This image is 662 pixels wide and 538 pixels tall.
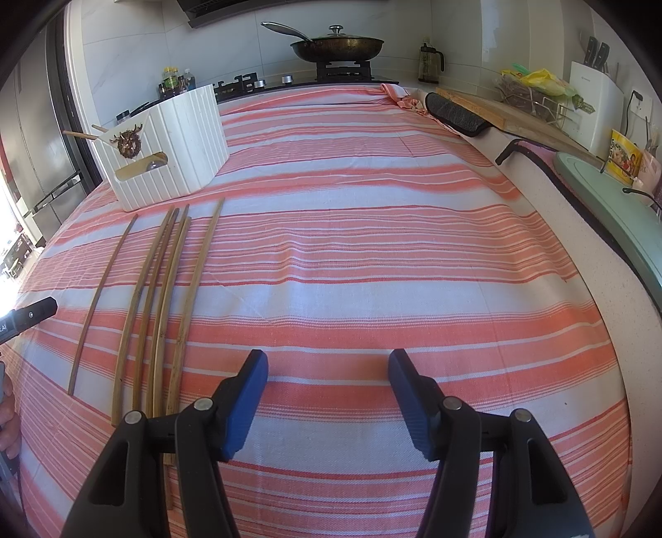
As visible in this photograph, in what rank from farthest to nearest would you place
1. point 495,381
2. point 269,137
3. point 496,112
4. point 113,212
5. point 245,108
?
point 245,108 > point 269,137 > point 113,212 > point 496,112 > point 495,381

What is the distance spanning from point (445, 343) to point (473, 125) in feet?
1.05

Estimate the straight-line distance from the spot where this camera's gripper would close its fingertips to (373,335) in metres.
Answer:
0.03

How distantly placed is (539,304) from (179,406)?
230mm

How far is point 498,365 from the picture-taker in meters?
0.11

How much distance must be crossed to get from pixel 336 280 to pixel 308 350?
4.9 centimetres

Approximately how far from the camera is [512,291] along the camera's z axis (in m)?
0.14

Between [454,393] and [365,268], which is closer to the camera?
[454,393]

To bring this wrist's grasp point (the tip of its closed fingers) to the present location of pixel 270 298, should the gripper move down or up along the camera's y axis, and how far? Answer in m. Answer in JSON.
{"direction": "up", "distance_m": 0.029}

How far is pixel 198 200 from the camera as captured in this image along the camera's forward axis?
24.3cm

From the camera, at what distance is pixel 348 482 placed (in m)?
0.09

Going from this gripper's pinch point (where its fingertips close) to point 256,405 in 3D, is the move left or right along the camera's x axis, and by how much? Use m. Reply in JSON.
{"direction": "left", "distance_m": 0.030}

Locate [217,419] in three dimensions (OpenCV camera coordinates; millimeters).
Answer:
(-34, 42, 67)

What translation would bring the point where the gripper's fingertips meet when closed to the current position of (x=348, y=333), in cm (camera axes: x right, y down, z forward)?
(1.1, -1.1, 0.4)

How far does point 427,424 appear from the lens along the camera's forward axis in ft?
0.21

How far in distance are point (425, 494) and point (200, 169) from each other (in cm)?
35.0

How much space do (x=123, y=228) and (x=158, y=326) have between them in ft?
0.65

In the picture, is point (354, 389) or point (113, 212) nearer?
point (354, 389)

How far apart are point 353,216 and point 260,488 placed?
0.19m

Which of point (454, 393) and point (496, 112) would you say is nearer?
point (454, 393)

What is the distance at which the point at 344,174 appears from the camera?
0.24 m

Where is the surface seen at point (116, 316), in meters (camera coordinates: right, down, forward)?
(-0.167, 0.024, 0.150)

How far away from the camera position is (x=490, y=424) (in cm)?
6.2

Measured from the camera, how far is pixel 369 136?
0.32 m

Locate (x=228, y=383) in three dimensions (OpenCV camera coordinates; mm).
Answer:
(-37, 36, 85)

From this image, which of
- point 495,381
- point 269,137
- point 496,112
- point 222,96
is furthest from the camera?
point 222,96

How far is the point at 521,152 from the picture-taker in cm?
17.4
